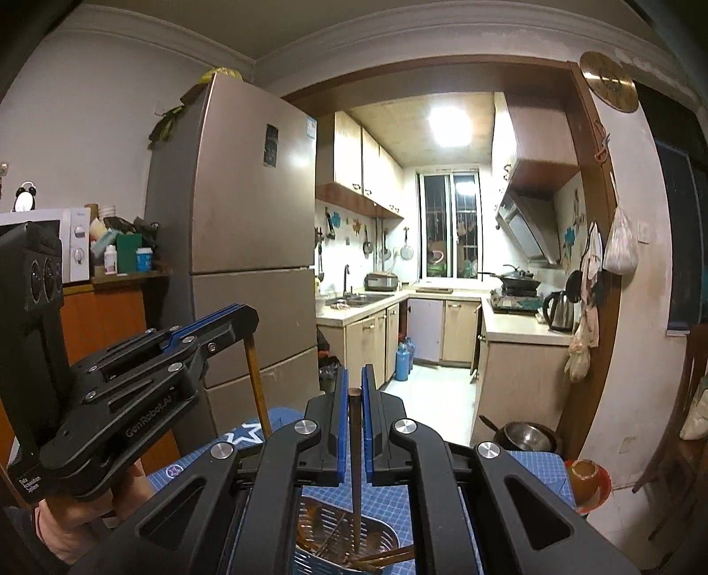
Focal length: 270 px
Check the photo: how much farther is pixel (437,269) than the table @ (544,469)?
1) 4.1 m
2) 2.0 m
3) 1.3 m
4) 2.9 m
4
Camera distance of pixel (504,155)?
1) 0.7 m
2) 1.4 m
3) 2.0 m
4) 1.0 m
2
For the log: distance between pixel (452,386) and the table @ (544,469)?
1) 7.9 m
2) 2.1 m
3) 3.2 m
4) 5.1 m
2
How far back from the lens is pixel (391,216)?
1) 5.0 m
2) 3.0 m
2
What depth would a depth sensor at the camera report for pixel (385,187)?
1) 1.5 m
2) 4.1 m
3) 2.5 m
3
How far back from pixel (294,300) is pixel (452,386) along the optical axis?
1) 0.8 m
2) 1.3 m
2
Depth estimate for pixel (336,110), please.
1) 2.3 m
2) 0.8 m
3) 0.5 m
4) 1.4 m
4
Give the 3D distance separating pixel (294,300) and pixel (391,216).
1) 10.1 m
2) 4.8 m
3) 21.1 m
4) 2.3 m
4
